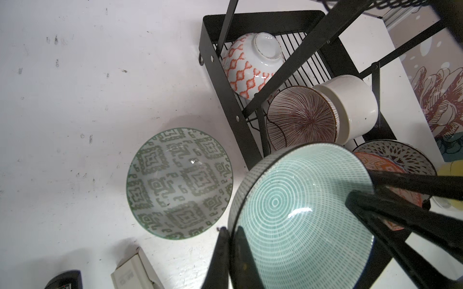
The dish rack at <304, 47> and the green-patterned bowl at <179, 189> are two hundred nine millimetres apart.
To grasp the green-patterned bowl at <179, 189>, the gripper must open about one hundred seventeen millimetres.
